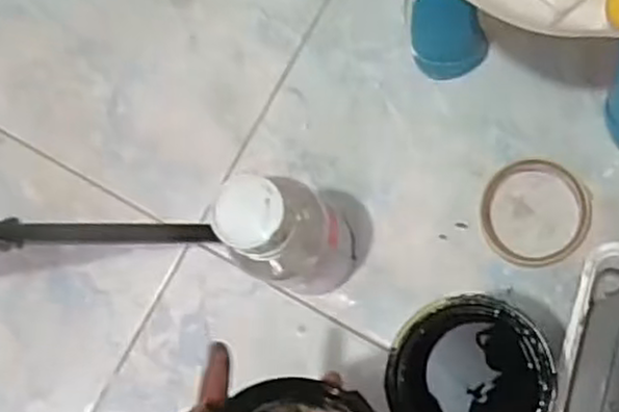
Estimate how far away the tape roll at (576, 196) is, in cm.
59.9
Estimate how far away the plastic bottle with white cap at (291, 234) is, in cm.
54.7
